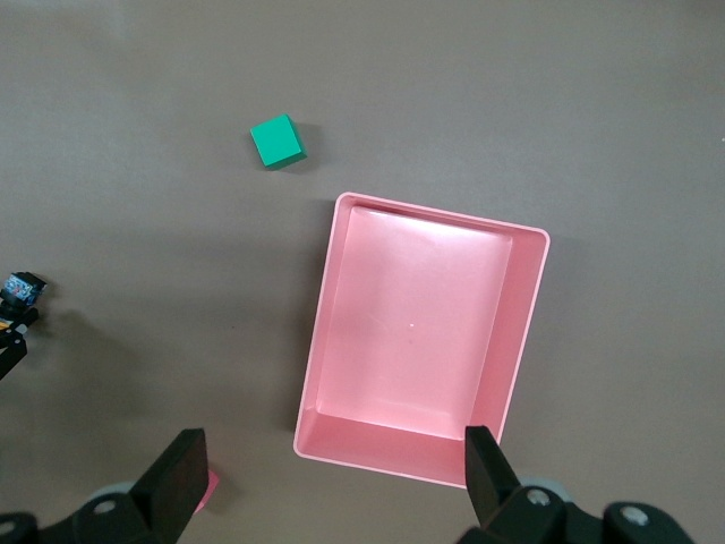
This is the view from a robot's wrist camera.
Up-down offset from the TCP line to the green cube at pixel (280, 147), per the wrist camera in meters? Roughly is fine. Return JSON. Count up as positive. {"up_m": 0.17}
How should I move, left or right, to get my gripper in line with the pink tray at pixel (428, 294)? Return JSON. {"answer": "right"}
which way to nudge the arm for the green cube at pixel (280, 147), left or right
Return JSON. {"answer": "left"}
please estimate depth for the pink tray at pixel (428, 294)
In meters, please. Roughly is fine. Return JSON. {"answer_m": 0.59}
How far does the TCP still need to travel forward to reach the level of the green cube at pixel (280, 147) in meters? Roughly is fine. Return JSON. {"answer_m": 0.39}
